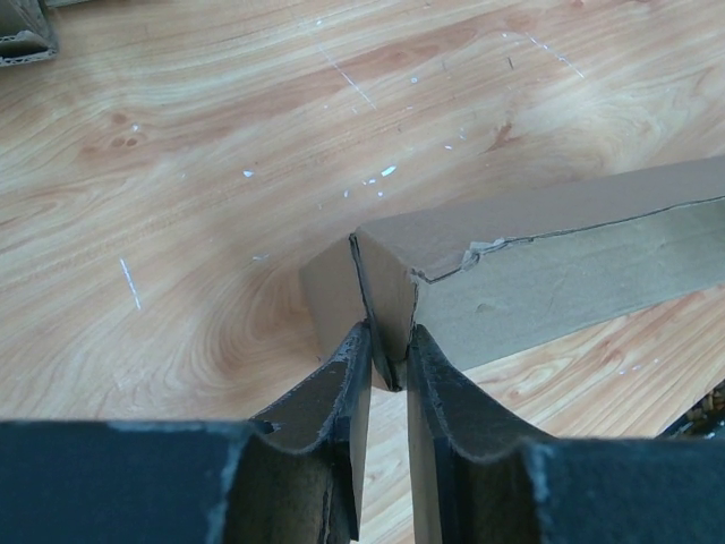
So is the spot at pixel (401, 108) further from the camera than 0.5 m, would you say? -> No.
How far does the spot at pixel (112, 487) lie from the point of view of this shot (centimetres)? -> 3.2 cm.
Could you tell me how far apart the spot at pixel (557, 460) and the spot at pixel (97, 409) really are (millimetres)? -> 217 mm.
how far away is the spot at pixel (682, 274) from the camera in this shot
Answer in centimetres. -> 19.1 cm.
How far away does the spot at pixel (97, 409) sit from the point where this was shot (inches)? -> 8.1 in.
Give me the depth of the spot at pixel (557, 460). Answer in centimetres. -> 3.2 cm.
